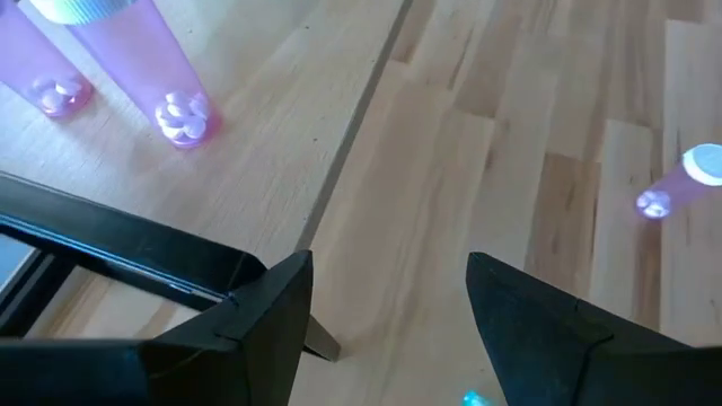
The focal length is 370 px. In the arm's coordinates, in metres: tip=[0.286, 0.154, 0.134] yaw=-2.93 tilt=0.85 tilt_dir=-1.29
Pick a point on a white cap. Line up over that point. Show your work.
White cap: at (703, 157)
Spot straight below the gripper: (398, 344)
Gap right in the image ≈ 0.189 m
Gap up in the image ≈ 0.096 m
Image right, in the arm's axes = (cos(yaw), sin(yaw)) = (cos(-2.93), sin(-2.93)) = (-0.978, -0.210)
Image up, in the arm's axes = (-sin(yaw), cos(yaw)) = (0.210, -0.978)
Move = gap right × image right + gap up × image up = 0.189 × (-0.978, -0.210) + 0.096 × (0.210, -0.978) = (-0.165, -0.134) m
New position = tip + move = (0.286, 0.154) + (-0.165, -0.134) = (0.121, 0.020) m
Distance to move = √((-0.165)² + (-0.134)²) = 0.213 m
Lined up before the move (within 0.02 m)? 0.213 ≥ 0.02, so no
